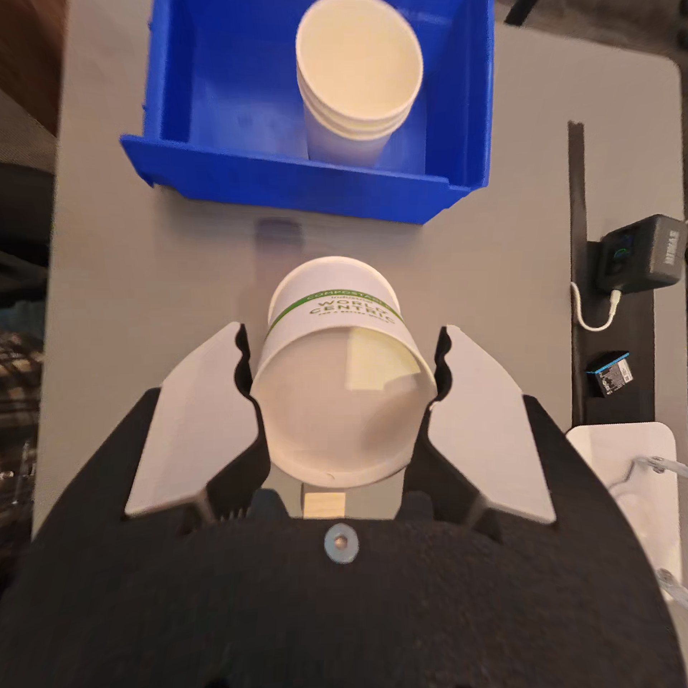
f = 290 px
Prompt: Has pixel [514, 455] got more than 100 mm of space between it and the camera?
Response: nope

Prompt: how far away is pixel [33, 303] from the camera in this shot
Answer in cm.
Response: ~43.1 cm

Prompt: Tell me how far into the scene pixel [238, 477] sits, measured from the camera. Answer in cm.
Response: ~6.7 cm

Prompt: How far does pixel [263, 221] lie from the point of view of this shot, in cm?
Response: ~31.2 cm

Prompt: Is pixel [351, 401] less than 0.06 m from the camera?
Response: nope

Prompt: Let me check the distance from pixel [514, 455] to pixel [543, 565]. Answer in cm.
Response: ~2.3 cm

